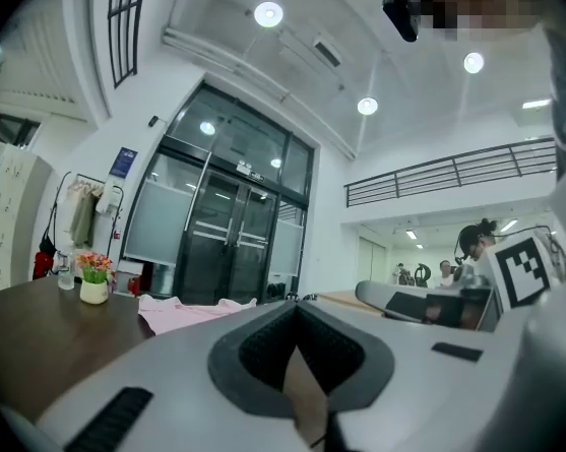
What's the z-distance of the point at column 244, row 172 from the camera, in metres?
About 2.929 metres
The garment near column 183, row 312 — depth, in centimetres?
About 53.7 centimetres
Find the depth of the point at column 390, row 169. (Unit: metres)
About 3.513 metres
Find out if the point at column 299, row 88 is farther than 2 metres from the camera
Yes
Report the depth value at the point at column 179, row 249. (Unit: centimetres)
About 220.1 centimetres
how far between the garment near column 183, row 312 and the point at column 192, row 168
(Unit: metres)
About 2.707 metres
